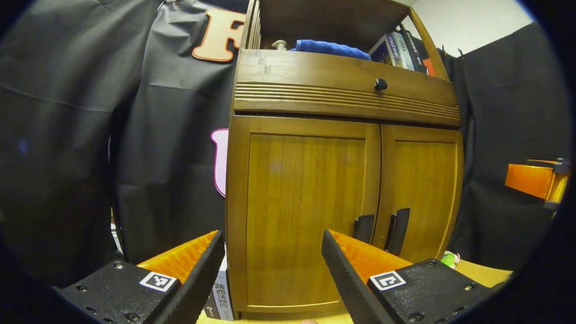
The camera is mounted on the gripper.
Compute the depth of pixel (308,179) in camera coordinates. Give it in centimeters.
32.5
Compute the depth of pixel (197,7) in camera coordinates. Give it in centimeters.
57.6
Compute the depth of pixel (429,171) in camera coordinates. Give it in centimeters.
35.4
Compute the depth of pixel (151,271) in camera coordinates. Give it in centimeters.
6.9
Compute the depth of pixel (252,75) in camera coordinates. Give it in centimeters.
31.8
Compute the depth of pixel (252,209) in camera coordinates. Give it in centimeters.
31.6
